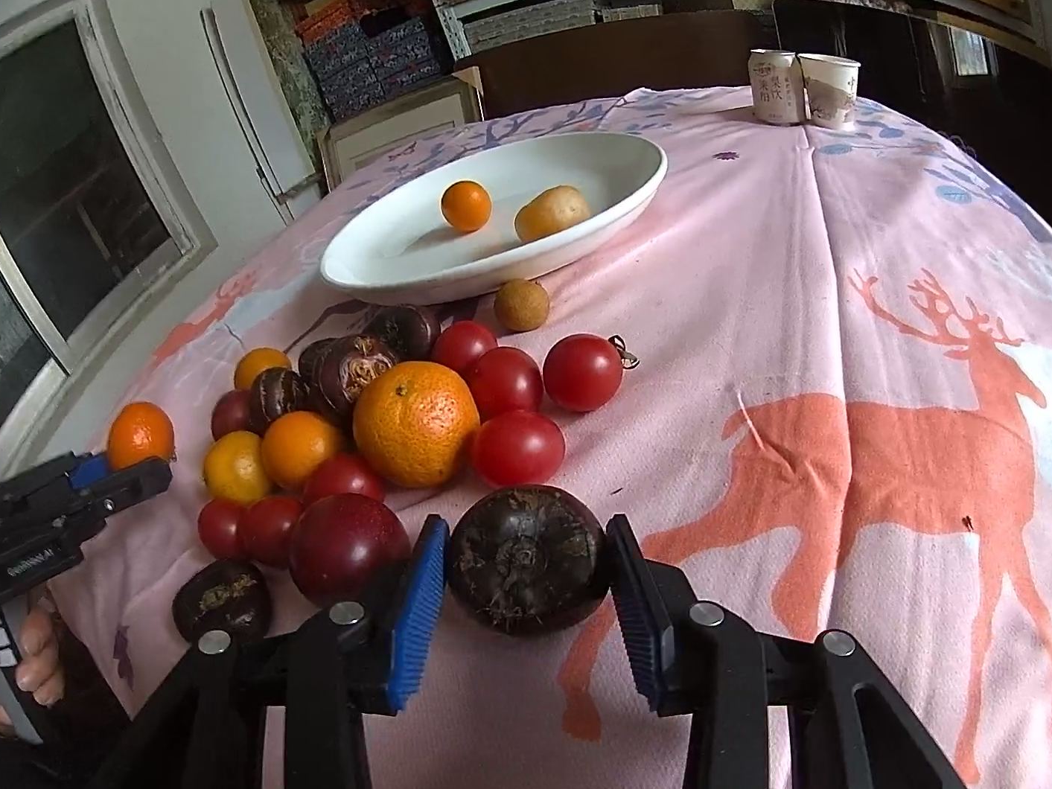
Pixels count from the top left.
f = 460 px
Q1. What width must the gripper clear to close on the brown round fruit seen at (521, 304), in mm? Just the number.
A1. 28

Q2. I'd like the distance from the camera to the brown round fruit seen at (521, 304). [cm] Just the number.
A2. 21.4

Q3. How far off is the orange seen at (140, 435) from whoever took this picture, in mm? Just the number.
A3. 164

